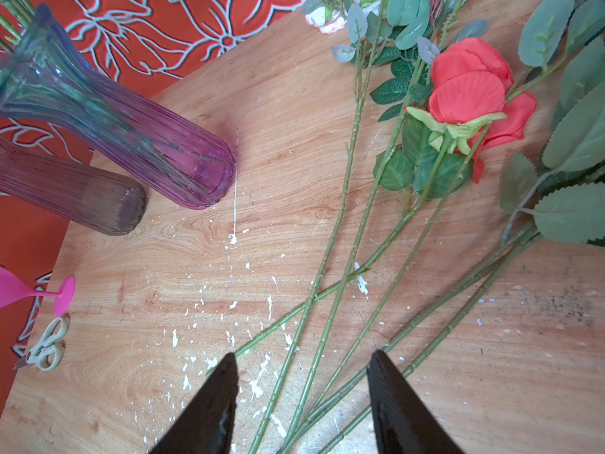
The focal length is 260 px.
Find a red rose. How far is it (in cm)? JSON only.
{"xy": [469, 71], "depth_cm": 19.5}
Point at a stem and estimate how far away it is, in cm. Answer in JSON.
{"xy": [523, 245], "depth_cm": 17.3}
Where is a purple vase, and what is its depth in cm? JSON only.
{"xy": [48, 86], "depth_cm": 20.7}
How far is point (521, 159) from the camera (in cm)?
18.5
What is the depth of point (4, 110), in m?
0.20
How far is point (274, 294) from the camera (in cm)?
27.5
